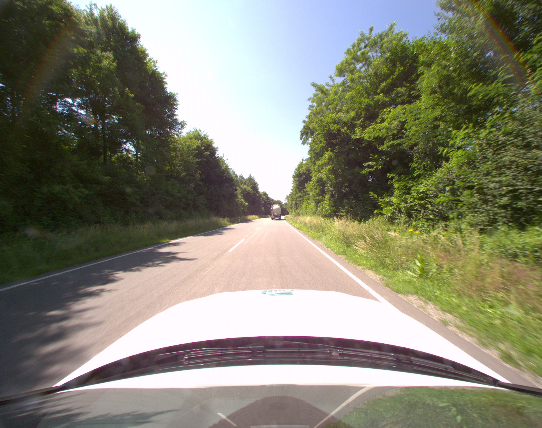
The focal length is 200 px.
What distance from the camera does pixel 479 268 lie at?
3706 millimetres

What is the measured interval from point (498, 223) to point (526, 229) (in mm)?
669

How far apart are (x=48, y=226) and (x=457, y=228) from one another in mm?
17068

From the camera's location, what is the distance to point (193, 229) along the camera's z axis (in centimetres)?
1802

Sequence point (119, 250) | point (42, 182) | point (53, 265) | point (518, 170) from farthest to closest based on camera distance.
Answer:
point (42, 182) > point (119, 250) > point (53, 265) > point (518, 170)

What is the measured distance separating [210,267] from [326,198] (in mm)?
21200

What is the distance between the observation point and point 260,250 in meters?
8.56

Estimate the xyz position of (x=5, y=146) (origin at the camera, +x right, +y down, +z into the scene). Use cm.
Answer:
(-1058, -256, 797)

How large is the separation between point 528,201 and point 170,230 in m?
17.1

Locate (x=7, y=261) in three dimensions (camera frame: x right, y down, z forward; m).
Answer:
(-7.51, 1.36, 5.70)

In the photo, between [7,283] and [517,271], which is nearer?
[517,271]

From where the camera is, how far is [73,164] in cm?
1095

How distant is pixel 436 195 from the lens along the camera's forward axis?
8.25 m

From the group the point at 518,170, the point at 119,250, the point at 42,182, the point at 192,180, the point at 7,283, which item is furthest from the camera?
the point at 192,180

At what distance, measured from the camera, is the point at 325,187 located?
25.6 metres

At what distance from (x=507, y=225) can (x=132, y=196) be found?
62.6 ft

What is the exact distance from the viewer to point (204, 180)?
123ft

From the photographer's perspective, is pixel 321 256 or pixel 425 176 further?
pixel 425 176

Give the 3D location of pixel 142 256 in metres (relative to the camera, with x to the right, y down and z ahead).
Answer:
(-4.79, 1.56, 7.33)

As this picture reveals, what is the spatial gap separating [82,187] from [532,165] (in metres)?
18.8

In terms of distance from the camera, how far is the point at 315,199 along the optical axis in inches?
1292

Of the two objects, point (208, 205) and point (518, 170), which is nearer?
point (518, 170)

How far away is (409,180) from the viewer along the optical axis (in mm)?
10888
